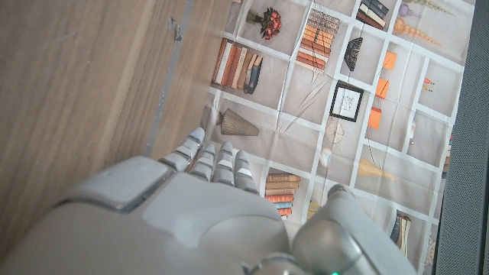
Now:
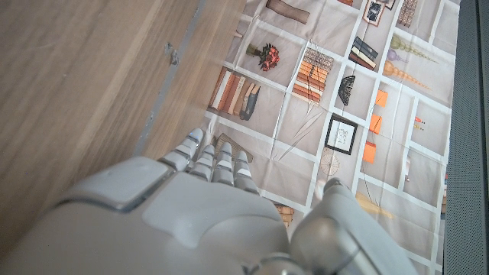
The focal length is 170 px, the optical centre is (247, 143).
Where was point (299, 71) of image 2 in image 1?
[303, 37]
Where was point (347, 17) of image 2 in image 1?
out of view
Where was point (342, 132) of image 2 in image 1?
[348, 99]
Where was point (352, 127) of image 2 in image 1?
[358, 94]
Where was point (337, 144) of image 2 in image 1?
[342, 112]
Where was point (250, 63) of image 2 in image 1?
[251, 32]
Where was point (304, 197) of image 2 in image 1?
[310, 165]
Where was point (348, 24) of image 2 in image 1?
out of view
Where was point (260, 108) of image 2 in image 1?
[264, 80]
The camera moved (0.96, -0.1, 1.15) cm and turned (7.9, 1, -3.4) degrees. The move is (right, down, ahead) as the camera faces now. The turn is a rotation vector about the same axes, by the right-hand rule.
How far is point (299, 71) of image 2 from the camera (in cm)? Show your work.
Same point in image 1: (303, 37)
Lens distortion: small, but non-square pixels can throw off triangulation
Depth by eye ≈ 58.5 cm
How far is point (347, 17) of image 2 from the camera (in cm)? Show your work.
Same point in image 1: out of view, so can't triangulate
Depth by eye ≈ 63.9 cm
